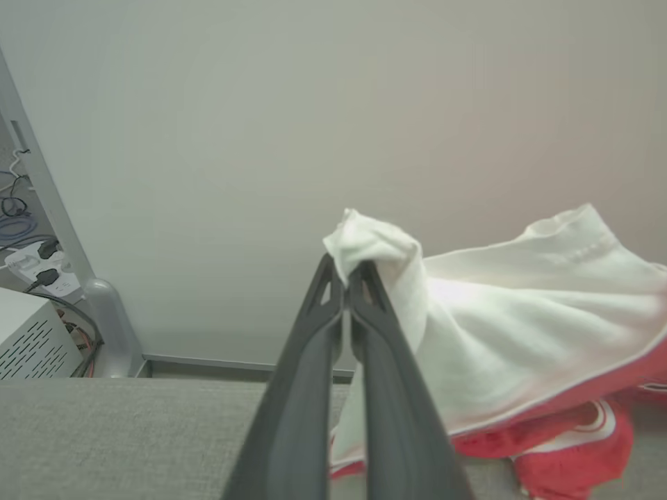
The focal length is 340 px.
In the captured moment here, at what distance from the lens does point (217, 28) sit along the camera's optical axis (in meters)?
0.254

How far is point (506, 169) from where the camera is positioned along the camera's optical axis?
31.5 cm

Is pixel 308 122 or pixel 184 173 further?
pixel 184 173

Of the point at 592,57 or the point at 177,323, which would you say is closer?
the point at 592,57

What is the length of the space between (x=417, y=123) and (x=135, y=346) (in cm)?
50.0

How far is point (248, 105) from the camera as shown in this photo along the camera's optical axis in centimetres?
28.9

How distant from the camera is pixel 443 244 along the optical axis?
1.212 ft

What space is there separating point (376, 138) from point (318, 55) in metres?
0.084

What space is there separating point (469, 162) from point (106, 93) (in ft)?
1.094

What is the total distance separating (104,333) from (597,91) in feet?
2.128

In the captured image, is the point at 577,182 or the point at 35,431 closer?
the point at 35,431

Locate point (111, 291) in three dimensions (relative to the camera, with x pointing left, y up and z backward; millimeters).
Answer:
(294, -55, -444)

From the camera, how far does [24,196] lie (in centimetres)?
100.6

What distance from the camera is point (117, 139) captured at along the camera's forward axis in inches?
12.39

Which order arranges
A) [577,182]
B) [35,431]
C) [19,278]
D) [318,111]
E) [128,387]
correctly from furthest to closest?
1. [19,278]
2. [577,182]
3. [318,111]
4. [128,387]
5. [35,431]

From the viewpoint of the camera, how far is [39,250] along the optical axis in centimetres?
76.0

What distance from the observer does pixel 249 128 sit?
302 mm

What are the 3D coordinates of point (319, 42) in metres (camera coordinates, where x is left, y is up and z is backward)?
(0.011, 0.162, -0.257)

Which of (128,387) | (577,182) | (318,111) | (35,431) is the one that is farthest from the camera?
(577,182)

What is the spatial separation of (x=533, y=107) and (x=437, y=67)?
91 millimetres

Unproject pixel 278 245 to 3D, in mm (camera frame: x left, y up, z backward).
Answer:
(61, 6, -382)

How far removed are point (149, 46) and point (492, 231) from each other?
363mm

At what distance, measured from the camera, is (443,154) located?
30.9 centimetres
